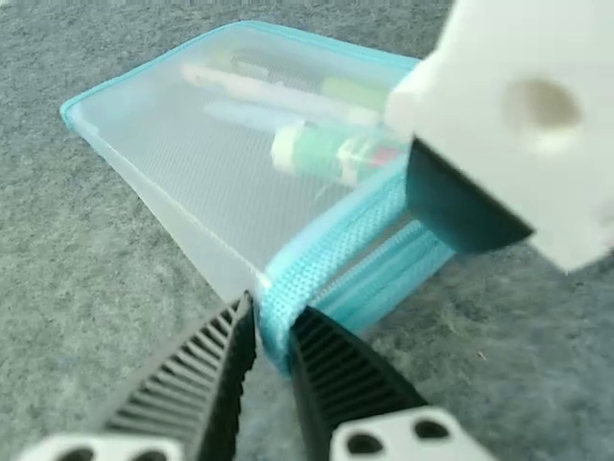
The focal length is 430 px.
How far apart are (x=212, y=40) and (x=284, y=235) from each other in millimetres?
161

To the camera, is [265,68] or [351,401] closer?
[351,401]

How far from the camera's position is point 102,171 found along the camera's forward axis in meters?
0.242

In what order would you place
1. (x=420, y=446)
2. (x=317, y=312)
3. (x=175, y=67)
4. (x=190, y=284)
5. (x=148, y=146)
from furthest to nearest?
(x=175, y=67) → (x=148, y=146) → (x=190, y=284) → (x=317, y=312) → (x=420, y=446)

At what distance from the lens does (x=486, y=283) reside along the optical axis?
0.178m

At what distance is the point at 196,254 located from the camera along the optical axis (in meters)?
0.202

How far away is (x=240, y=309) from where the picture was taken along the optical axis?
11.3 centimetres

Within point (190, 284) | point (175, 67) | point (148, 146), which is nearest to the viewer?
point (190, 284)

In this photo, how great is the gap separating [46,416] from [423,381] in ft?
0.513

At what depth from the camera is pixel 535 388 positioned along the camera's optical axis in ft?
0.519

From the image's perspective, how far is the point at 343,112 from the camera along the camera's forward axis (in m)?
0.215

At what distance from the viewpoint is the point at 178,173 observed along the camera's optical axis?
0.213 metres

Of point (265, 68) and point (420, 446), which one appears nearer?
point (420, 446)

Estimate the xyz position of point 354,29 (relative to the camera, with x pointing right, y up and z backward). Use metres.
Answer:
(0.030, 0.123, -0.263)

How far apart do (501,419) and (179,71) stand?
23.9 cm

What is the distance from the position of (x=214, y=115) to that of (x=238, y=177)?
0.157 ft

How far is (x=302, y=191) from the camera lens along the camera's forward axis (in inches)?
7.57

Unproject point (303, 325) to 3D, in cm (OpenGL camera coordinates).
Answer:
(0.0, -2.3, -10.7)

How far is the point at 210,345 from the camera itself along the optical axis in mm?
98

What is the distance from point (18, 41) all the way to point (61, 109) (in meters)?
0.100

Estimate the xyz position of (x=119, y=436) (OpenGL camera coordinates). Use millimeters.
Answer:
(-31, -34, -72)

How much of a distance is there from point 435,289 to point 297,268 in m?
0.089

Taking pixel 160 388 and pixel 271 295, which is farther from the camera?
pixel 271 295
